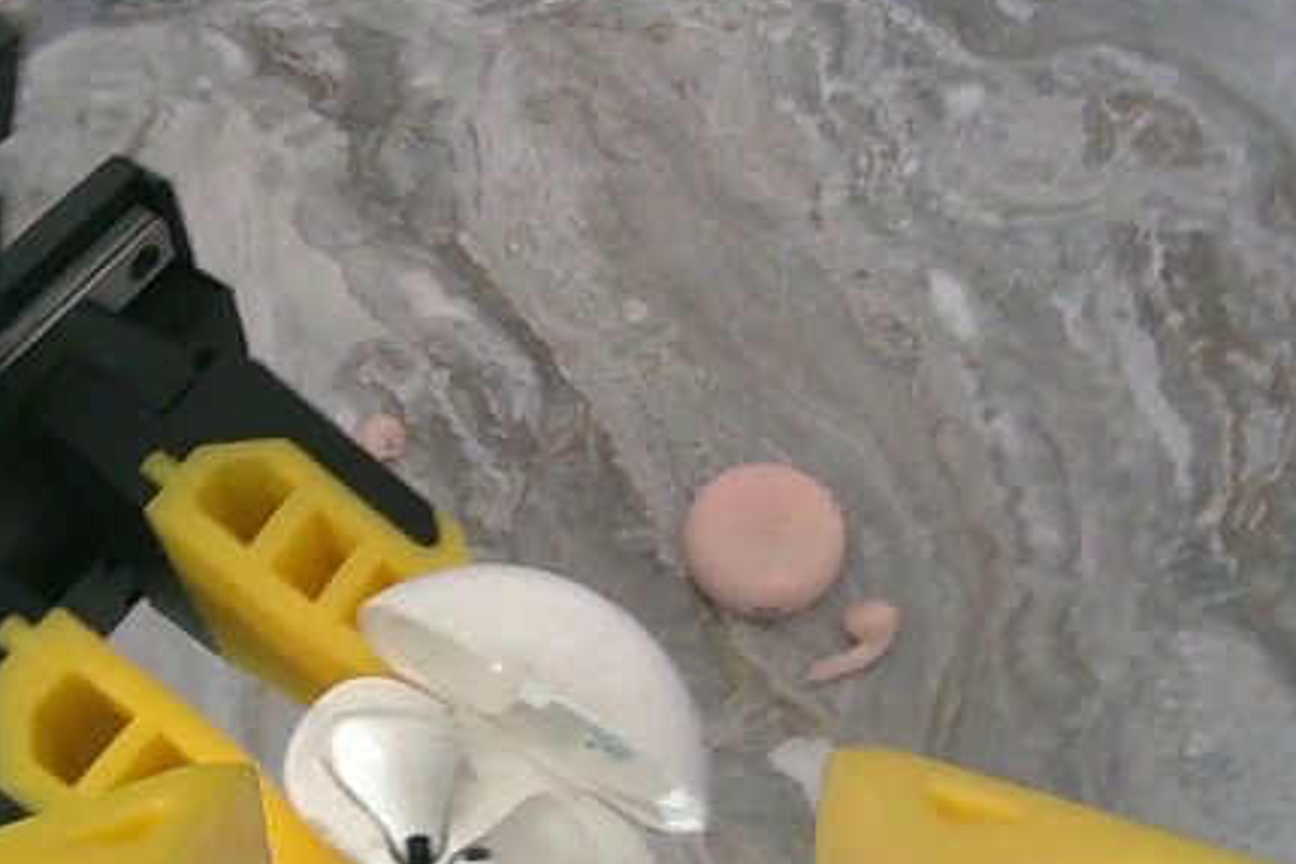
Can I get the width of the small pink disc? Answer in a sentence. That'd be about 4.9 centimetres.
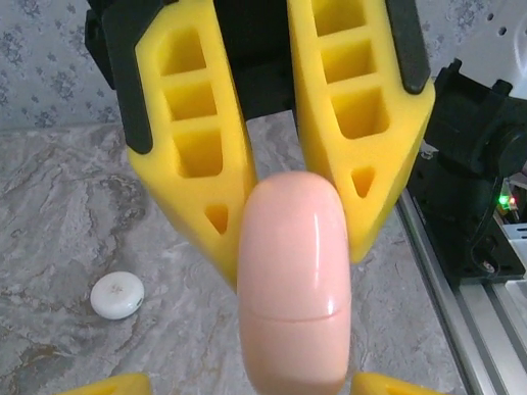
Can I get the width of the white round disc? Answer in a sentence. That'd be about 4.9 centimetres.
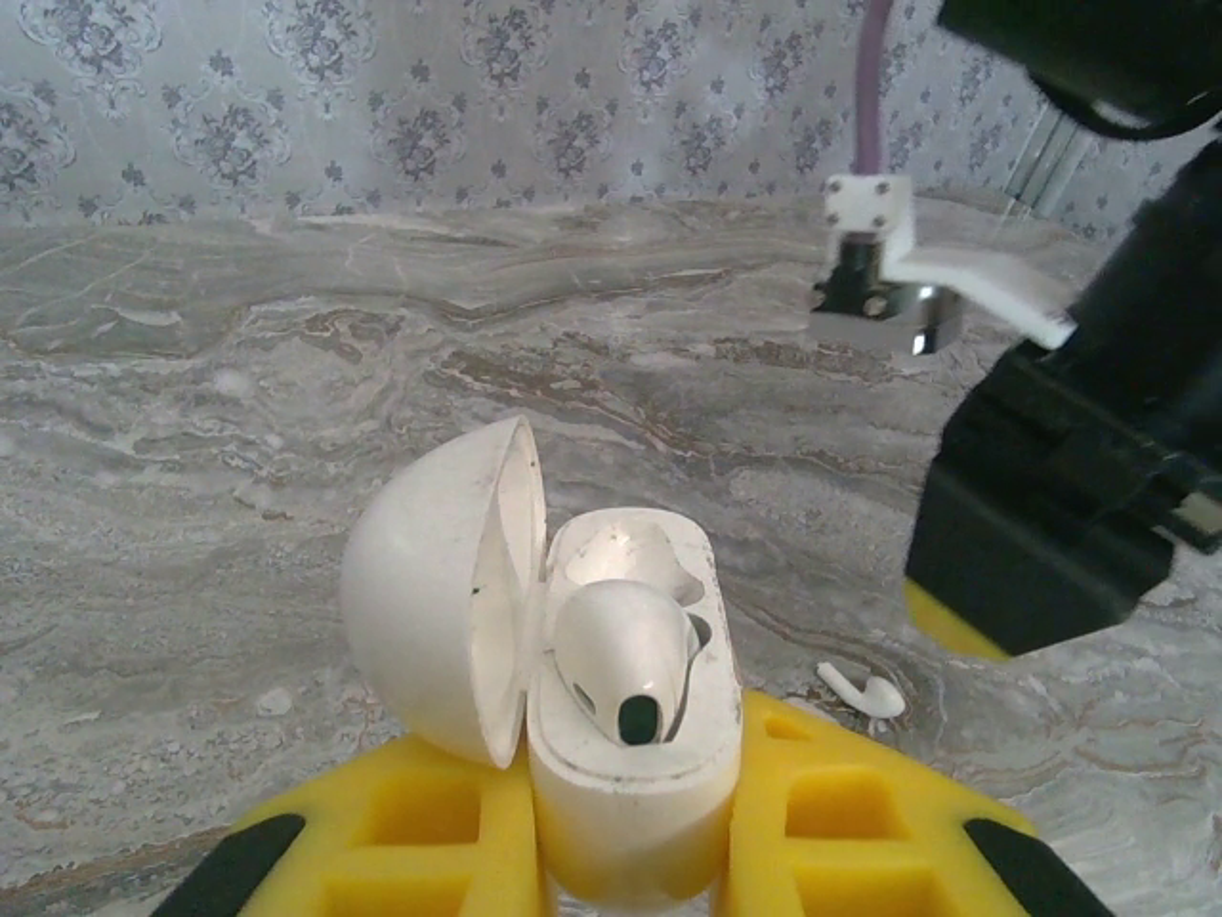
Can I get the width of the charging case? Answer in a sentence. That'd be about 4.4 centimetres.
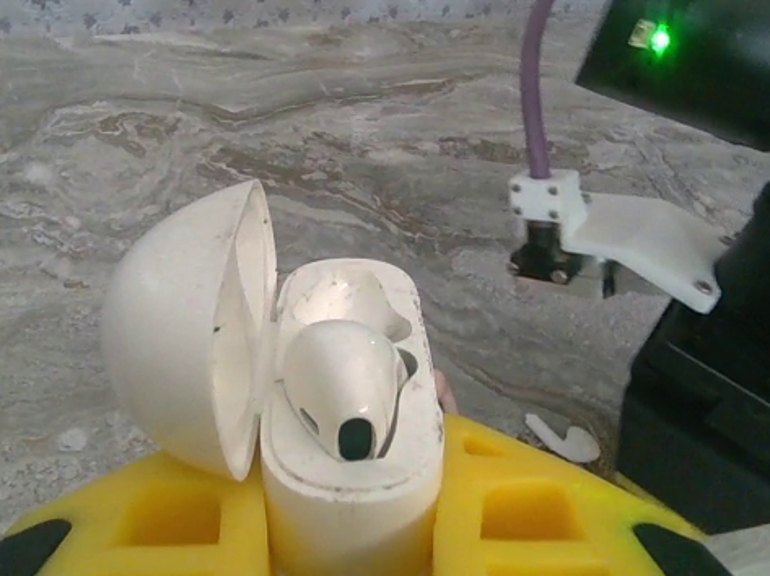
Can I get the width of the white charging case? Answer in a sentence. That'd be about 4.5 centimetres.
